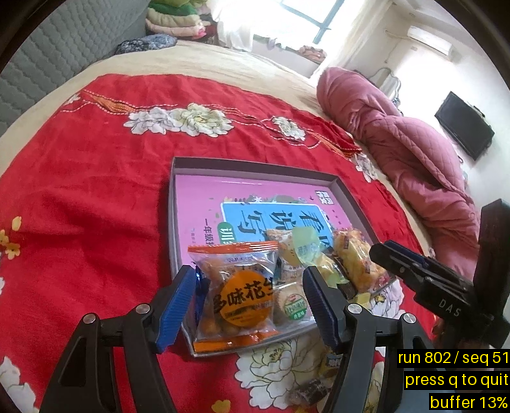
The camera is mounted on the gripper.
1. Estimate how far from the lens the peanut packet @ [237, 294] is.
0.127 m
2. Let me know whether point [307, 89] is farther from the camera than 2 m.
No
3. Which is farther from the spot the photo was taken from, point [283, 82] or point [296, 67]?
Point [296, 67]
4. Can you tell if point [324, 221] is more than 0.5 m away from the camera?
No
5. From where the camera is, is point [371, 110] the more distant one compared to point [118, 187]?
Yes
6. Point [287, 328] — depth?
0.158 m
